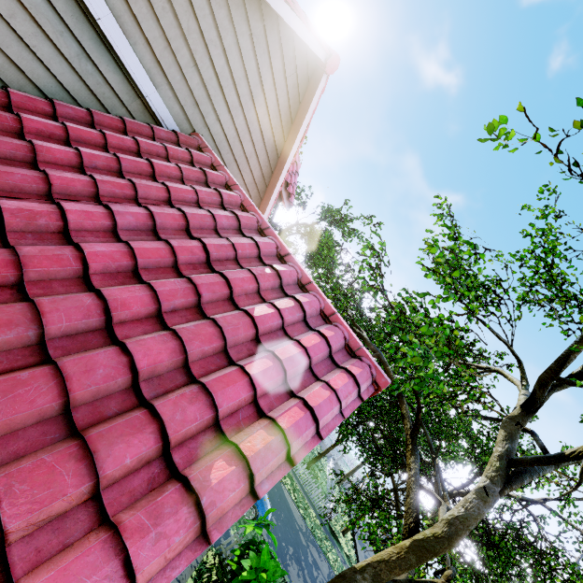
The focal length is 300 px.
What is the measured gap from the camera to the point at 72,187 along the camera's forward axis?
122 inches

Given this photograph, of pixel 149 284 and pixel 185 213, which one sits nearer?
pixel 149 284

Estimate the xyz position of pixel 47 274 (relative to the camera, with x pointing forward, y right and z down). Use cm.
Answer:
(242, -198, -14)

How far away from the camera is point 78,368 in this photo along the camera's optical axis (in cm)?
207

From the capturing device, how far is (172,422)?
2161 mm

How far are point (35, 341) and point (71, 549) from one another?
1313 millimetres

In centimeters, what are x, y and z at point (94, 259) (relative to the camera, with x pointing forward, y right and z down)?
(268, -177, -29)

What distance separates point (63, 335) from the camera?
222 cm

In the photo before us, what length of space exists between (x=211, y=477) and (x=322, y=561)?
71.9 ft

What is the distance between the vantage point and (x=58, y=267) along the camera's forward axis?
8.13ft

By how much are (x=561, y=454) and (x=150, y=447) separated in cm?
614

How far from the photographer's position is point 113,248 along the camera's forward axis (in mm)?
2871

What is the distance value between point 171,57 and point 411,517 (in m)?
8.35

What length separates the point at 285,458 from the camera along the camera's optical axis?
8.33ft

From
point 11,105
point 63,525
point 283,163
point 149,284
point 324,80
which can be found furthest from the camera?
point 283,163

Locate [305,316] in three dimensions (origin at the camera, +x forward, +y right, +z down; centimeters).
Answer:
(384, 18, 32)

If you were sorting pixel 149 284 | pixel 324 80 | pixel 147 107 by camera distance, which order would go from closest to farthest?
pixel 149 284 < pixel 147 107 < pixel 324 80

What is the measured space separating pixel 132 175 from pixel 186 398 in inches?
119

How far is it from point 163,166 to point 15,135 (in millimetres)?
1521

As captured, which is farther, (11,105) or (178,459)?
(11,105)

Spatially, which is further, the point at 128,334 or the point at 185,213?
the point at 185,213

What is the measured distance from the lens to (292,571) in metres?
14.0

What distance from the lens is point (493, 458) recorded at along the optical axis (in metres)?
5.41
